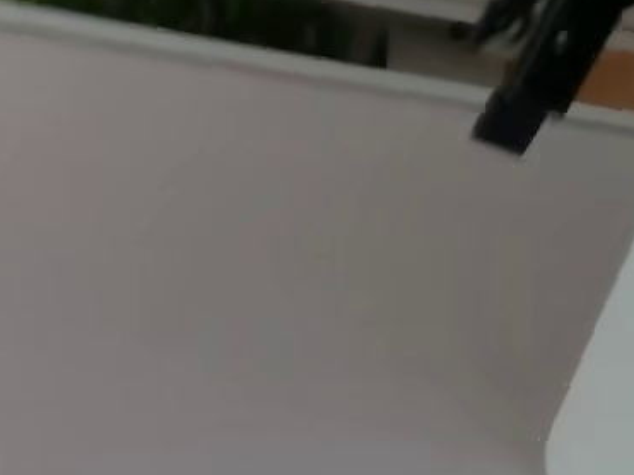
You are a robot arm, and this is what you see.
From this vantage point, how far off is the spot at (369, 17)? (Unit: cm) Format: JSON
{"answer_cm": 258.7}
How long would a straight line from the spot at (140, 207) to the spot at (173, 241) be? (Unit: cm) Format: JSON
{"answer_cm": 5.4}
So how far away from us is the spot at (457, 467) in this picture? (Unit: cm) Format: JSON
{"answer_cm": 71.2}
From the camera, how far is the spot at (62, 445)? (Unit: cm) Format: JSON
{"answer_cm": 64.7}
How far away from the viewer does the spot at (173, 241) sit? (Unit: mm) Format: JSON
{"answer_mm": 877}
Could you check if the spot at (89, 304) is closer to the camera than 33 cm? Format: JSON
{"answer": false}
